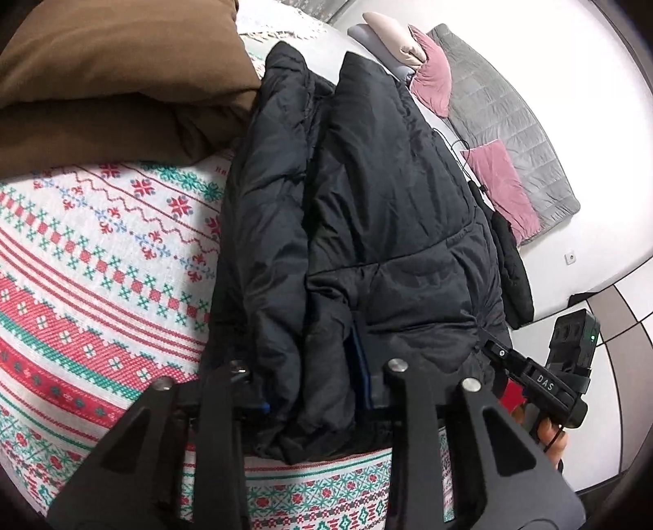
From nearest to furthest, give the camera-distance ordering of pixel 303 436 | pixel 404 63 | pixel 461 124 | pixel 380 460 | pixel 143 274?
pixel 303 436 < pixel 143 274 < pixel 380 460 < pixel 404 63 < pixel 461 124

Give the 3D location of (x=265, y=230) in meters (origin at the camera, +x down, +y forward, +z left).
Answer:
(-0.011, 0.099, 0.020)

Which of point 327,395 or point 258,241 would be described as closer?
point 327,395

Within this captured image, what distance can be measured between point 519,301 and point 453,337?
0.498 m

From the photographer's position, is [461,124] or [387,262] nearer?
[387,262]

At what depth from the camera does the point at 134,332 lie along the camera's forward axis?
0.096 metres

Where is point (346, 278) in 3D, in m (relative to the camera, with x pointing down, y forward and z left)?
(0.009, 0.110, -0.013)

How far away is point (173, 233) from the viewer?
132 millimetres

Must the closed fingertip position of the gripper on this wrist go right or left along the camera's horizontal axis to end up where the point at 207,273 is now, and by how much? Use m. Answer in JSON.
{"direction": "left", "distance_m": 0.064}

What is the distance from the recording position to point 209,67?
0.350 ft

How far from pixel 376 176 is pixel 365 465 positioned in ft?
0.651

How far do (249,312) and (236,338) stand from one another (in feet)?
0.086

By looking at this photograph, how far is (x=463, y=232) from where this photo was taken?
0.142 metres

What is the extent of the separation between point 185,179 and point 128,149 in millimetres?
49

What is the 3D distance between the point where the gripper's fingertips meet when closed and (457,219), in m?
0.108

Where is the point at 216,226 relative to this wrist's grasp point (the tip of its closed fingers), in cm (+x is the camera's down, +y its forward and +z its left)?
(-5.6, 2.3, 6.5)

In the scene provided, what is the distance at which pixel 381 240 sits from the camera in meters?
0.119

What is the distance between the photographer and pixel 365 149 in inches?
4.92

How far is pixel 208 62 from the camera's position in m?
0.105

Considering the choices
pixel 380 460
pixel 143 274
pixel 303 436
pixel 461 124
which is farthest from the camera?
pixel 461 124

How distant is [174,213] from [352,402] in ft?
0.461

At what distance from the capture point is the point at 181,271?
12.7 centimetres

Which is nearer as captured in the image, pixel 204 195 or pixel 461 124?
pixel 204 195

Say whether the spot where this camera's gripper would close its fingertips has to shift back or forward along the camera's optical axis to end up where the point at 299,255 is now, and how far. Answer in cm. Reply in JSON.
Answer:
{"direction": "back", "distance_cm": 2.8}

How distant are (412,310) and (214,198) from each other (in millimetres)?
143

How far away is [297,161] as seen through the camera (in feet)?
0.399

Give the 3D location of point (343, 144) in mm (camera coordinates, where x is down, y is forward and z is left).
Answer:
(-61, 126, -15)
